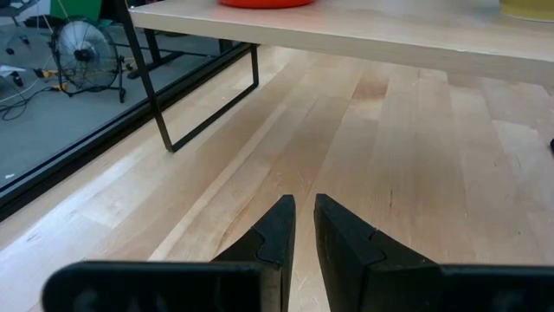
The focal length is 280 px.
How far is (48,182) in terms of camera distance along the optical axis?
0.28 m

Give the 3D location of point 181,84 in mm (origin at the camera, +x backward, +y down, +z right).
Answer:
(-443, -118, -156)

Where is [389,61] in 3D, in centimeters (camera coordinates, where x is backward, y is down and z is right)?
(-16.6, -5.8, 6.6)

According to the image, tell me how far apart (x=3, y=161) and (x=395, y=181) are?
6.469 ft

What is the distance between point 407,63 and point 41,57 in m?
3.81

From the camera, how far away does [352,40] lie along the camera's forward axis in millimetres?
168

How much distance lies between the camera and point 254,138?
1.128ft

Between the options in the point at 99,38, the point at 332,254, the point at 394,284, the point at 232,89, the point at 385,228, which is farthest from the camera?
the point at 99,38

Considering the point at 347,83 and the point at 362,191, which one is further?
the point at 347,83

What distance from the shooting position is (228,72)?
51.3 cm

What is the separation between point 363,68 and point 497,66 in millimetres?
395

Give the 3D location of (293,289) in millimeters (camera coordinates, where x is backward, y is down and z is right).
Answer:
(-195, 91, 9)

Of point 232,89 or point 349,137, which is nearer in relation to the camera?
point 349,137

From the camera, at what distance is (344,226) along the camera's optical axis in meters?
0.08

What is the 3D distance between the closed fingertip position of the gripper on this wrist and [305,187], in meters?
0.17

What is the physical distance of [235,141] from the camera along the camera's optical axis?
1.113 feet

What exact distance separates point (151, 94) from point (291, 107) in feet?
0.61

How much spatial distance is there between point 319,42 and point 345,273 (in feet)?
0.48

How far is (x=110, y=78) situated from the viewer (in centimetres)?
250.0

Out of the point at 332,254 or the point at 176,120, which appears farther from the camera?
the point at 176,120

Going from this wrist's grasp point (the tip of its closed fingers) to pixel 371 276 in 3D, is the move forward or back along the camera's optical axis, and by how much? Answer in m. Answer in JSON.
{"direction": "back", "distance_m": 0.053}

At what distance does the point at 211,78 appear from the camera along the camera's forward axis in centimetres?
49.5

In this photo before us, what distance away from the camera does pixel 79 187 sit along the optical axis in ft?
0.91

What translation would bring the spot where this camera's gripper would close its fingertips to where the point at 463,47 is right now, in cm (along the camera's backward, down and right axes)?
(-4.3, -8.0, 9.1)

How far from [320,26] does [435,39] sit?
71mm

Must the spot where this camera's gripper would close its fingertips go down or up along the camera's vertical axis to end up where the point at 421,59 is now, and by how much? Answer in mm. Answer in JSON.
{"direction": "up", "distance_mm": 76}

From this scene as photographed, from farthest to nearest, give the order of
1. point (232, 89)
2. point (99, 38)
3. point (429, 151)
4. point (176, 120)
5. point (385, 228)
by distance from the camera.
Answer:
point (99, 38), point (232, 89), point (176, 120), point (429, 151), point (385, 228)
